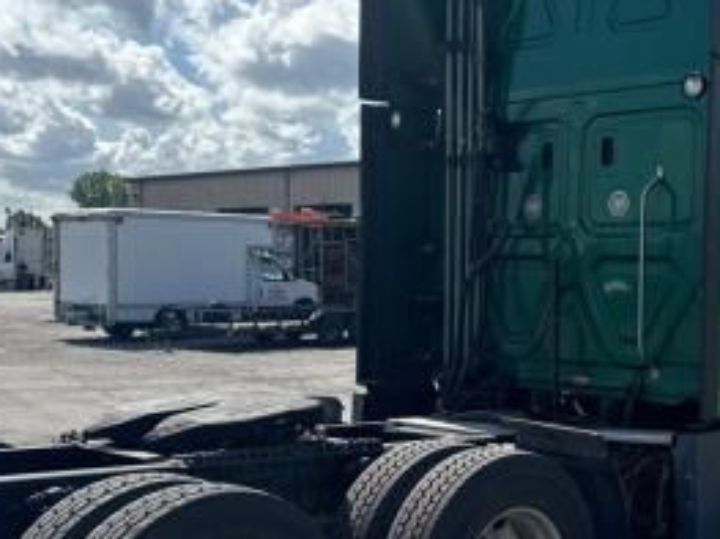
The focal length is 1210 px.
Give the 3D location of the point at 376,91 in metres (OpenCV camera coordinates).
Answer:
(0.10, -0.99, 6.90)

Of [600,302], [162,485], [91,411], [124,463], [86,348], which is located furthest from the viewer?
[86,348]

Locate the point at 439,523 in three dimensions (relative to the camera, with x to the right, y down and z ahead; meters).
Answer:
(0.30, 0.97, 4.59)

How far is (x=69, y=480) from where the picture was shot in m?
4.42

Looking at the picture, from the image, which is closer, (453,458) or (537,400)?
(453,458)

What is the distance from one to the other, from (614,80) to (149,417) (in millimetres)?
2893

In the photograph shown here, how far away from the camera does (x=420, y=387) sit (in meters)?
7.17

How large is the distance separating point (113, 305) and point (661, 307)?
24.4m

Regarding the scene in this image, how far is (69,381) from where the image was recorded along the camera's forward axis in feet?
64.0

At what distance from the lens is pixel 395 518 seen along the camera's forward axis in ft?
15.5

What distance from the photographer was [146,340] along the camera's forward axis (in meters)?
29.2

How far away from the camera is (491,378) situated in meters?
6.91

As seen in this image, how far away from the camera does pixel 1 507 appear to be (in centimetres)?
435

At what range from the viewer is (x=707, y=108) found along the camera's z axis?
5668mm

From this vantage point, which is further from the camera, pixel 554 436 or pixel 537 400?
pixel 537 400

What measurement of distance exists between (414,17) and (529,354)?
2011 mm

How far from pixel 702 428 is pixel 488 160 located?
6.55ft

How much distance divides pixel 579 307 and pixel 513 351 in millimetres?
538

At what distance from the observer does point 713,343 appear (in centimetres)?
559

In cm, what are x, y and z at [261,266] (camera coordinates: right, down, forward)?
(-248, -6, 3201)

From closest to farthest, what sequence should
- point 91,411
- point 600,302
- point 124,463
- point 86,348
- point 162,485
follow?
point 162,485, point 124,463, point 600,302, point 91,411, point 86,348

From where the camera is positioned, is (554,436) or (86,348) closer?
(554,436)

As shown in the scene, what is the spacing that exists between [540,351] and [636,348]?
0.65m
